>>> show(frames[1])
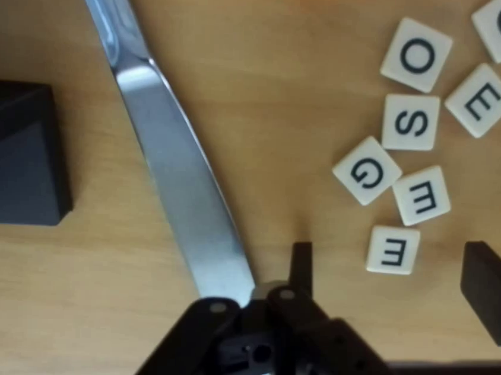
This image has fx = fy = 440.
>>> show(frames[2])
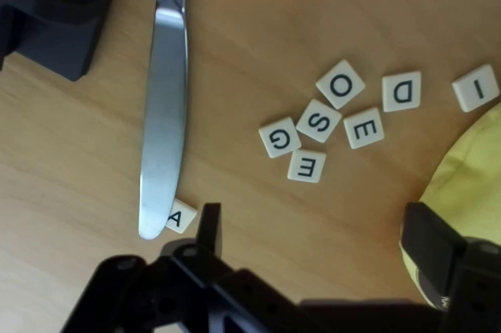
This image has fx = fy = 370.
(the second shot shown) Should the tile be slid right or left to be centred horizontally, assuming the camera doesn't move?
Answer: Left.
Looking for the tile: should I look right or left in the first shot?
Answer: Right.
